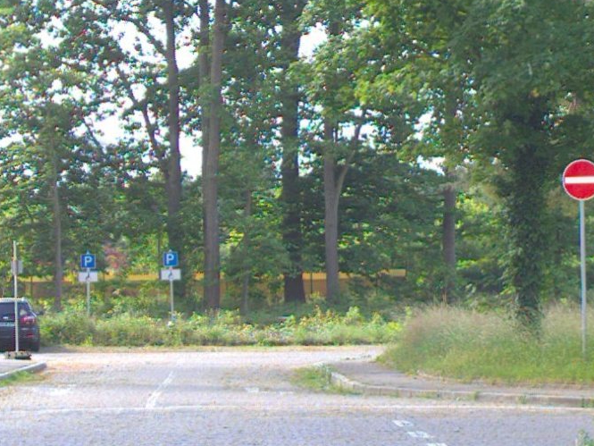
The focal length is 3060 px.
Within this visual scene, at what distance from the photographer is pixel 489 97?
4866cm

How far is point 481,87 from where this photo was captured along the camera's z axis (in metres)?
48.9

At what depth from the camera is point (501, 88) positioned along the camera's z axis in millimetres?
49972

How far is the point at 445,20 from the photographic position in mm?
50433

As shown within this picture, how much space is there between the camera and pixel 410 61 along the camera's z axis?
2009 inches

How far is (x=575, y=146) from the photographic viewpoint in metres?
50.7

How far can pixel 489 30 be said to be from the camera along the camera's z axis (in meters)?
47.4

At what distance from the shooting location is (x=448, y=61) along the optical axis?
5135cm

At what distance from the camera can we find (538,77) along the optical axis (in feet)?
155
